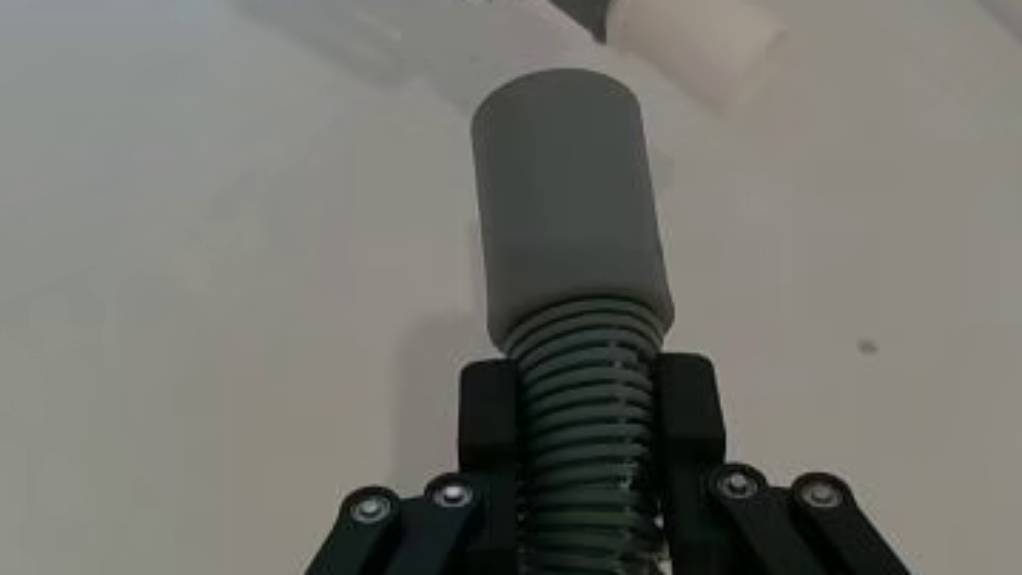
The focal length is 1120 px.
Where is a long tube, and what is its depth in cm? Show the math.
Position in the image: (579, 411)
Edges: (504, 355), (660, 342)
Span in pixels = √((660 − 504)² + (355 − 342)²) = 157 px
Actual span ≈ 2.3 cm
Depth = focal length × actual span / span in pixels = 1120 × 2.3 / 157 = 16.4 cm
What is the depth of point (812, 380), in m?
0.324
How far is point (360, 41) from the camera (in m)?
0.337
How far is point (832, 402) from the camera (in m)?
0.320
